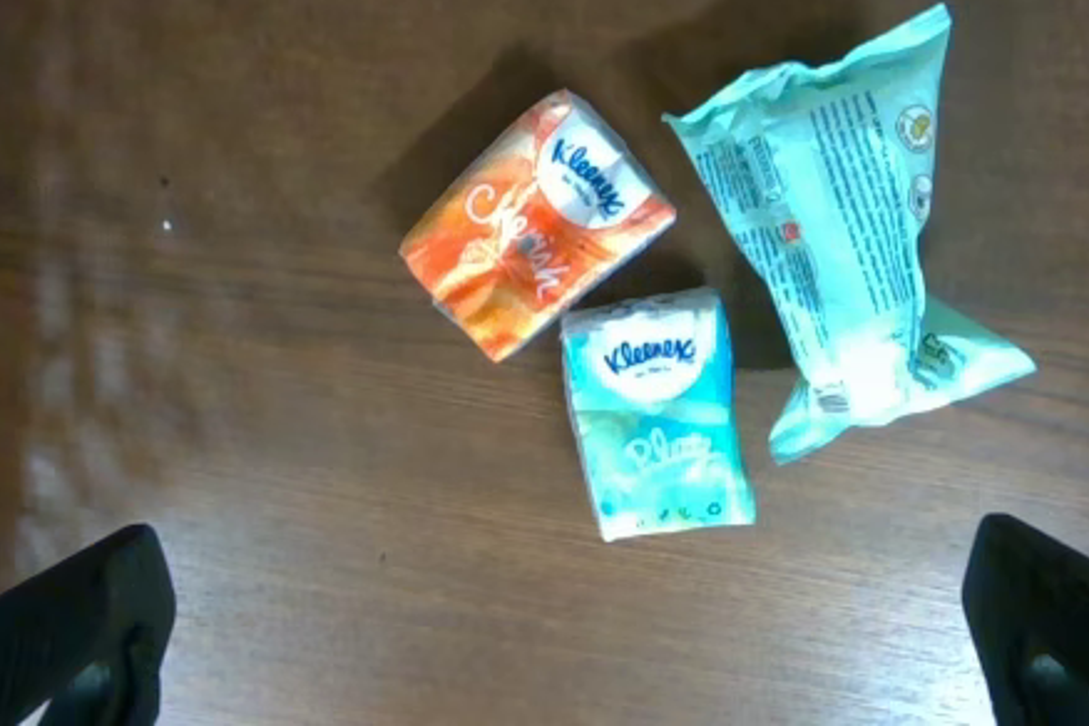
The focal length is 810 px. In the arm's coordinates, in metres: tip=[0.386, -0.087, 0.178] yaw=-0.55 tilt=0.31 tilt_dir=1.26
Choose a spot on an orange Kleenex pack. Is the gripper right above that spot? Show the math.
Orange Kleenex pack: at (553, 207)
Going straight down, the gripper lands at: (611, 307)
Error right in the picture ≈ -0.019 m
Error up in the picture ≈ 0.031 m
Picture right, in the arm's axes = (cos(yaw), sin(yaw)) = (cos(-0.55), sin(-0.55)) = (0.853, -0.523)
Picture up, in the arm's axes = (-sin(yaw), cos(yaw)) = (0.523, 0.853)
Move = error right · picture right + error up · picture up = -0.019 · (0.853, -0.523) + 0.031 · (0.523, 0.853) = (0.000, 0.036) m
Target = tip + move = (0.386, -0.087) + (0.000, 0.036) = (0.386, -0.051) m
Distance to move = √(0.000² + 0.036²) = 0.036 m
Lined up (within 0.02 m)? 0.036 ≥ 0.02, so no
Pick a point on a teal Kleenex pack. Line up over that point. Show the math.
Teal Kleenex pack: at (647, 349)
Going straight down, the gripper lands at: (611, 307)
Error right in the picture ≈ 0.012 m
Error up in the picture ≈ -0.012 m
Picture right, in the arm's axes = (cos(yaw), sin(yaw)) = (cos(-0.55), sin(-0.55)) = (0.853, -0.523)
Picture up, in the arm's axes = (-sin(yaw), cos(yaw)) = (0.523, 0.853)
Move = error right · picture right + error up · picture up = 0.012 · (0.853, -0.523) + (-0.012) · (0.523, 0.853) = (0.004, -0.017) m
Target = tip + move = (0.386, -0.087) + (0.004, -0.017) = (0.390, -0.104) m
Distance to move = √(0.004² + (-0.017)²) = 0.017 m
Already lined up (within 0.02 m)? 0.017 < 0.02, so yes
